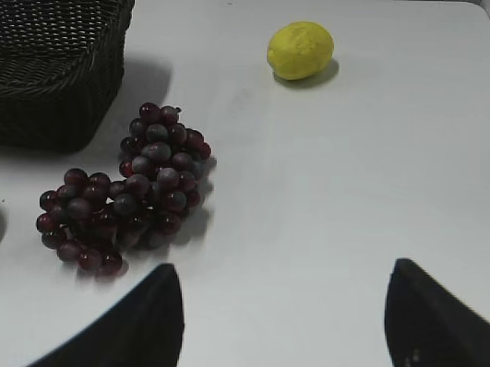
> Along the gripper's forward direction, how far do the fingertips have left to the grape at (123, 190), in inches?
approximately 10.1in
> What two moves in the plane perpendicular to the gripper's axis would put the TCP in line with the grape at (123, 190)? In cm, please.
13.3cm left, 7.4cm down
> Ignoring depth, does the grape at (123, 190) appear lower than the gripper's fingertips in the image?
no
